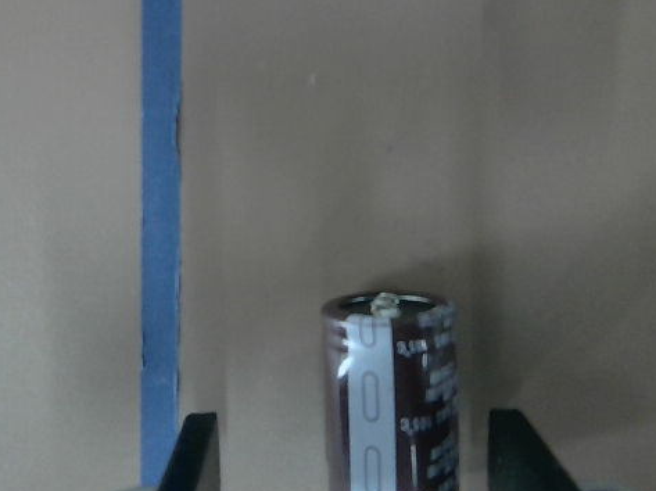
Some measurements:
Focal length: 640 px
Prompt: how far left right up down to get on the capacitor at x=395, y=425
Give it in inches.
Response: 0.3 inches to the right and 0.6 inches up to line up with the capacitor at x=395, y=425.

Prompt: At what distance from the camera does the capacitor at x=395, y=425 appear in inches?
Response: The depth is 5.3 inches.

